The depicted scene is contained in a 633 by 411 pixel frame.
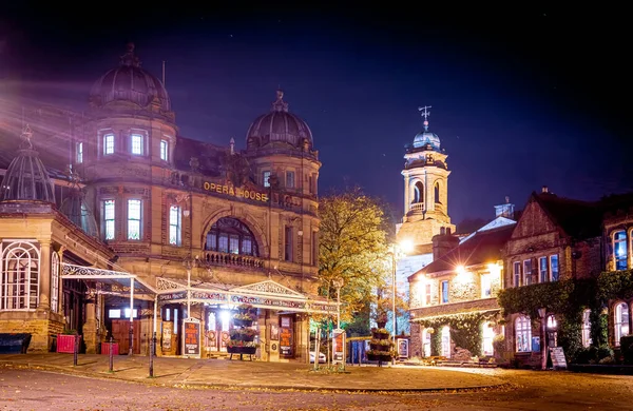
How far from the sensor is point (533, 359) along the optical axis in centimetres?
5375

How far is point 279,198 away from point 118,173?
39.9 ft

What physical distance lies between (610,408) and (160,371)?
13988 millimetres

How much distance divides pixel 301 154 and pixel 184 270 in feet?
44.4

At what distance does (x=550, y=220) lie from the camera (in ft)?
177

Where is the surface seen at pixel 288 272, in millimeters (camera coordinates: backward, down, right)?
(-59625, 4291, -1791)

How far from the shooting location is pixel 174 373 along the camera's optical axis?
28797 millimetres

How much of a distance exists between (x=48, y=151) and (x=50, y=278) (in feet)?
67.7

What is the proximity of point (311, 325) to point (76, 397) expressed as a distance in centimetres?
5055

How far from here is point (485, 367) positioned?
54469 millimetres

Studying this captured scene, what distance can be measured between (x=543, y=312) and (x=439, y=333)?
39.6 ft

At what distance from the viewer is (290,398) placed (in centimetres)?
2220

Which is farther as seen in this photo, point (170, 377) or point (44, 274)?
point (44, 274)

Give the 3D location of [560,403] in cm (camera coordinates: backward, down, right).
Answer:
(-2273, 483, 596)

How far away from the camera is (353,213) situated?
66.2 m

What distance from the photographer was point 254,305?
166 ft

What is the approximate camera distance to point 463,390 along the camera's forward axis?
86.9ft

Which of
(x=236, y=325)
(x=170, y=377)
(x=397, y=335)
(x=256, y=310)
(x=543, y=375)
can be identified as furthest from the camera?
(x=397, y=335)

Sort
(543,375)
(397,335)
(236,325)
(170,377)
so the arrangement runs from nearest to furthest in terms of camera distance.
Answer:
(170,377)
(543,375)
(236,325)
(397,335)

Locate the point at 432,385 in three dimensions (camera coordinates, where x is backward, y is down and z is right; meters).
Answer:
(-27.17, 5.25, 3.37)

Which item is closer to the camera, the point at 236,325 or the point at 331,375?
the point at 331,375

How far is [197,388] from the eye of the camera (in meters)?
24.8
